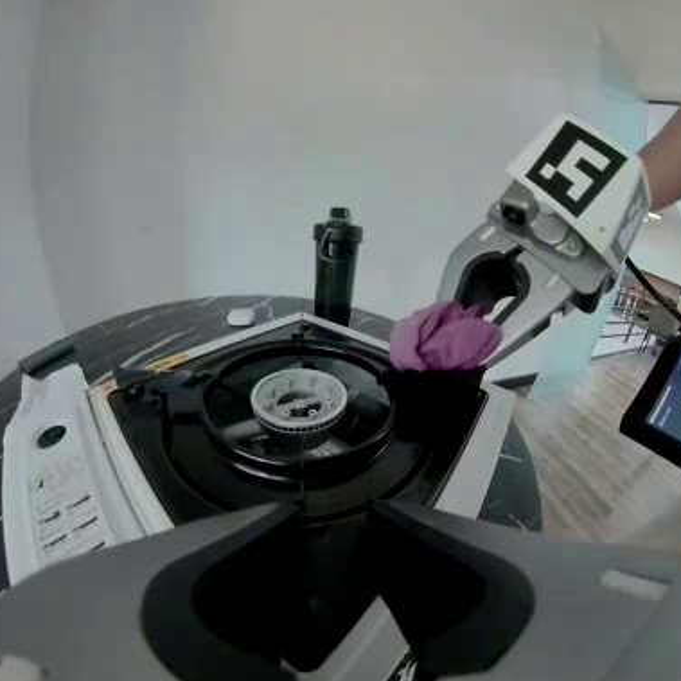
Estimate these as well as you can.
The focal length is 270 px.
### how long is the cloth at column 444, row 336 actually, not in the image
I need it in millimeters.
About 84mm.

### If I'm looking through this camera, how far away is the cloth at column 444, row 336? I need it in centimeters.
It's about 18cm away.

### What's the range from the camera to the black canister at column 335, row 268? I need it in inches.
18in, roughly.

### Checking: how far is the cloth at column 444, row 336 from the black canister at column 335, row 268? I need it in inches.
It's about 12in.

